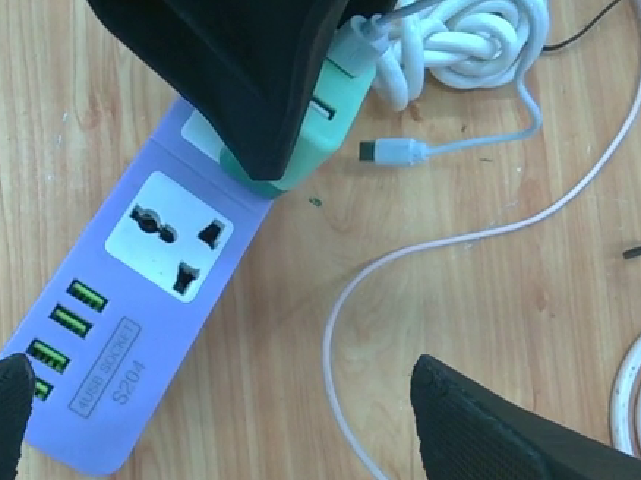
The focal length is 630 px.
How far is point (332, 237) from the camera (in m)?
0.28
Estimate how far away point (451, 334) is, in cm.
28.6
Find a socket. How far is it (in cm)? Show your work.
Location: (106, 335)
Edge pixels: (70, 252), (201, 327)
Apparent size = sqrt((201 - 70)**2 + (327 - 252)**2) = 151 px
Real size ~ 4.7 cm
Depth = focal length * real size / apparent size = 630 * 4.7 / 151 = 19.6 cm
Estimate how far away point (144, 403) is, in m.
0.19
